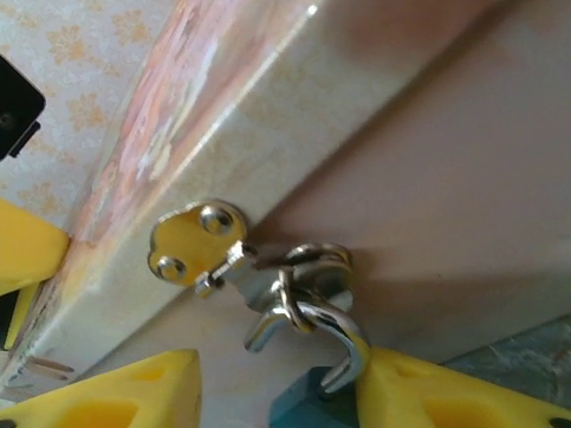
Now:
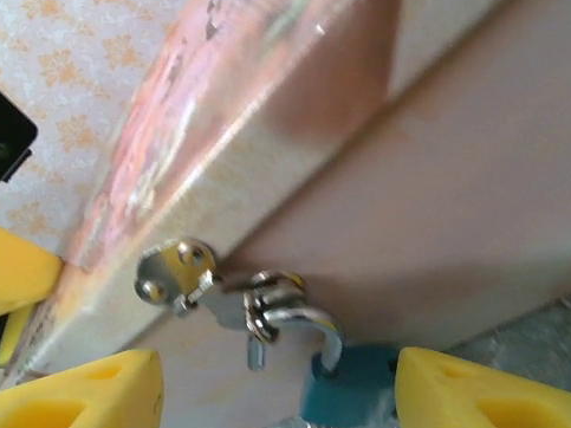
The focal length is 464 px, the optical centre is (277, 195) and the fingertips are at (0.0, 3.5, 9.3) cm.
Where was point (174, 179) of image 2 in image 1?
[197, 126]
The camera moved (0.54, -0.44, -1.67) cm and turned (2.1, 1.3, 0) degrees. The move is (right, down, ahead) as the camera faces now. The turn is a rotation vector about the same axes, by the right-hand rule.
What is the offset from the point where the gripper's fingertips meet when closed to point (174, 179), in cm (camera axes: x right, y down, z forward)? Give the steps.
In image 1: (197, 126)
Lens distortion: small
With the camera's turn undone = (197, 126) rotated by (-2.1, -1.3, 0) degrees = (187, 143)
Shift in y = 143 - 179 = -36 px
Pixels from centre = 143 - 195 = -52 px
Depth = (focal length * move down - pixels from centre * move ahead) / shift = (464 * (-0.44) - (-52) * (-1.67)) / (-36) = (-204.16 - 86.84) / (-36) = -291 / (-36) = 8.1 cm
Right of the camera = (x - centre x) * depth / focal length = (174 - 277) * 8.1 / 464 = -1.8 cm
Down from the camera = (y - centre y) * depth / focal length = (179 - 195) * 8.1 / 464 = -0.3 cm
Offset = (right, down, depth) - fingertips = (-1.8, -0.3, 8.1) - (0.0, 3.5, 9.3) = (-1.8, -3.8, -1.2) cm
If I closed now, would that point be between the fingertips? no
